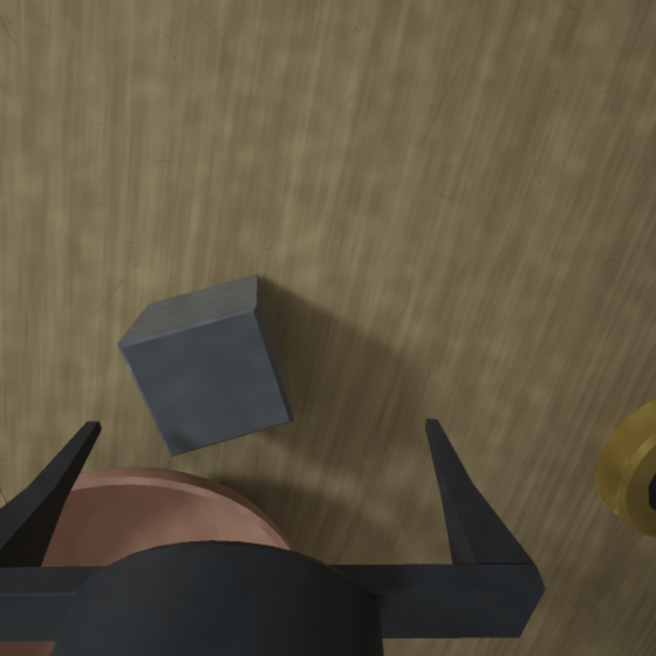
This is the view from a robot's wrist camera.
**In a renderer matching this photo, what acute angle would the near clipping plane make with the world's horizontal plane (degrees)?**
About 22°.

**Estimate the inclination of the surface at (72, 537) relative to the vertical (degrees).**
About 62°.

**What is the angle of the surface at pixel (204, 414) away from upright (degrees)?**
About 90°.

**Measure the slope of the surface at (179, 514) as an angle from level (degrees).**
About 0°.

